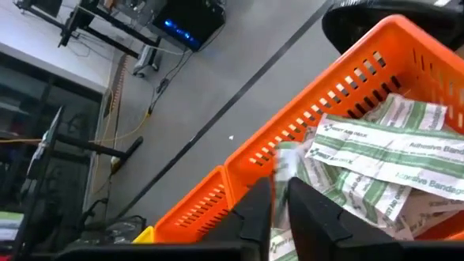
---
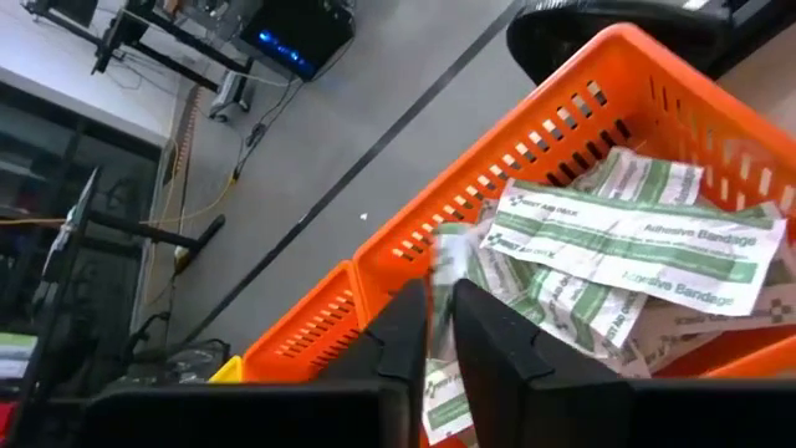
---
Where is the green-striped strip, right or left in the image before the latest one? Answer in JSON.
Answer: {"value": "right"}
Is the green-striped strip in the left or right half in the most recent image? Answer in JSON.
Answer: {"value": "right"}
